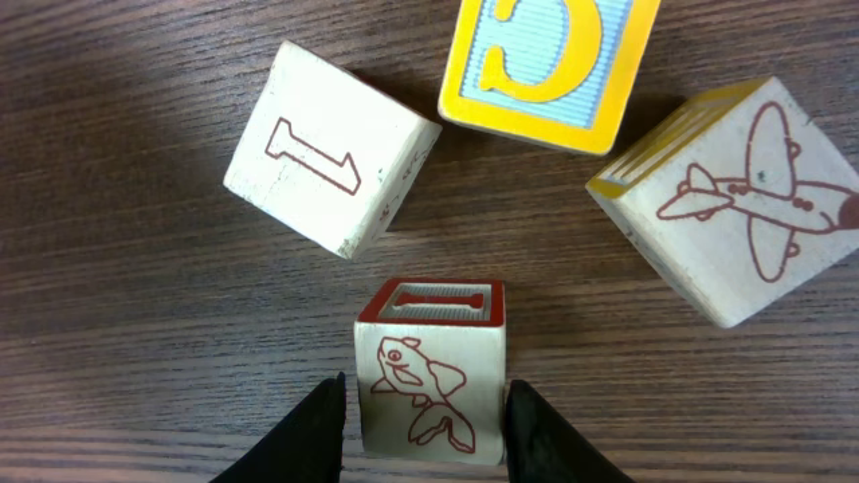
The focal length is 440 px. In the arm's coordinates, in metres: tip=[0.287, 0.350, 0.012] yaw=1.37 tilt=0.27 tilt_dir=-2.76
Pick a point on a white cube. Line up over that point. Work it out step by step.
White cube: pixel (336, 145)
Going straight down, the gripper lands at: (424, 400)
Error right in the picture ≈ -0.014 m
Error up in the picture ≈ 0.054 m
Picture right, in the arm's axes = (cos(yaw), sin(yaw)) = (cos(1.37), sin(1.37)) = (0.199, 0.980)
Picture up, in the arm's axes = (-sin(yaw), cos(yaw)) = (-0.980, 0.199)
Move = error right × picture right + error up × picture up = -0.014 × (0.199, 0.980) + 0.054 × (-0.980, 0.199) = (-0.056, -0.003) m
Target = tip + move = (0.287, 0.350) + (-0.056, -0.003) = (0.231, 0.347) m
Distance to move = √((-0.056)² + (-0.003)²) = 0.056 m
Lined up before the move (within 0.02 m)? 0.056 ≥ 0.02, so no
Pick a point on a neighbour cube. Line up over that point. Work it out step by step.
Neighbour cube: pixel (431, 328)
Going straight down, the gripper lands at: (424, 400)
Error right in the picture ≈ 0.003 m
Error up in the picture ≈ 0.021 m
Picture right, in the arm's axes = (cos(yaw), sin(yaw)) = (cos(1.37), sin(1.37)) = (0.199, 0.980)
Picture up, in the arm's axes = (-sin(yaw), cos(yaw)) = (-0.980, 0.199)
Move = error right × picture right + error up × picture up = 0.003 × (0.199, 0.980) + 0.021 × (-0.980, 0.199) = (-0.020, 0.007) m
Target = tip + move = (0.287, 0.350) + (-0.020, 0.007) = (0.267, 0.357) m
Distance to move = √((-0.020)² + 0.007²) = 0.021 m
Lined up before the move (within 0.02 m)? 0.021 ≥ 0.02, so no
